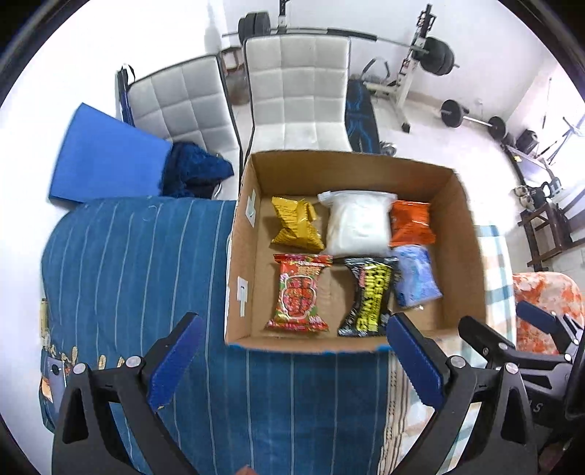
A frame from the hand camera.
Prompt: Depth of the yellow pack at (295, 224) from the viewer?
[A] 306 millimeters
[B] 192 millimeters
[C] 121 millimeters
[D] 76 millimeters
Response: A

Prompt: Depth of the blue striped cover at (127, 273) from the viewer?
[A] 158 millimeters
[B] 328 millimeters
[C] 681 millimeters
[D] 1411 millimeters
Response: B

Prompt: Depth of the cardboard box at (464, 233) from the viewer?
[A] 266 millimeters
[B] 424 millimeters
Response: A

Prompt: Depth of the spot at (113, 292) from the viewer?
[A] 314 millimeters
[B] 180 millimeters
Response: A

